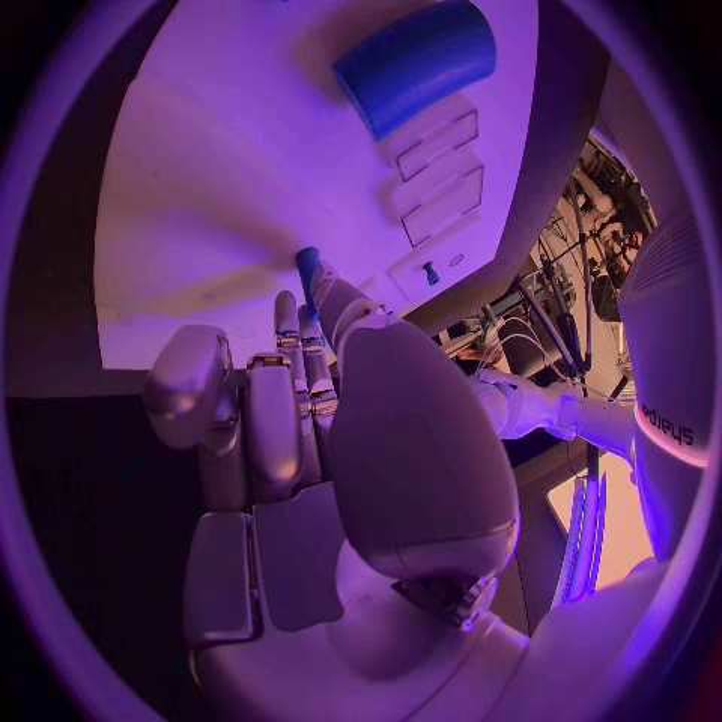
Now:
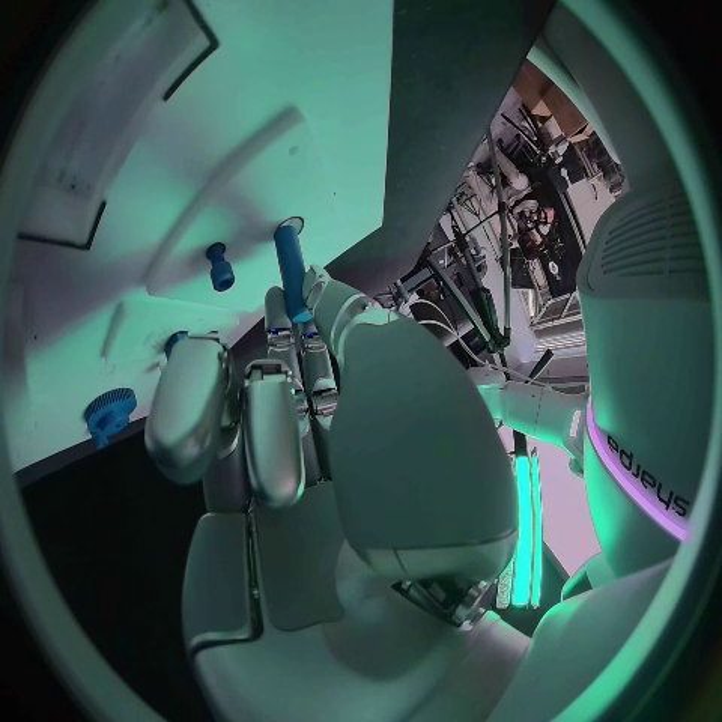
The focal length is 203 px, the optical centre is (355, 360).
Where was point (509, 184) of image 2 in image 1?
[593, 206]
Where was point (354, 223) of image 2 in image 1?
[479, 257]
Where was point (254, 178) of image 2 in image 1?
[454, 235]
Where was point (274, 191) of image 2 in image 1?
[457, 241]
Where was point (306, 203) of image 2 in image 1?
[465, 247]
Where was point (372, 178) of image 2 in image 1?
[494, 233]
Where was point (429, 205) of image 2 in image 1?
[523, 244]
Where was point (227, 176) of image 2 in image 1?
[446, 232]
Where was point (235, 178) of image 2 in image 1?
[448, 233]
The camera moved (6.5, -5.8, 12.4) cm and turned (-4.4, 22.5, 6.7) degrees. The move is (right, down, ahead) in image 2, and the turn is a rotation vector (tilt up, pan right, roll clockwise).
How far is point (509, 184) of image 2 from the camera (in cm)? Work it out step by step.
Match in image 1: (593, 206)
Lens distortion: too large to triangulate
Depth ≈ 133.3 cm
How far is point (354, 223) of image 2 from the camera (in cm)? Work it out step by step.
Match in image 1: (479, 257)
Lens distortion: too large to triangulate
Depth ≈ 18.5 cm
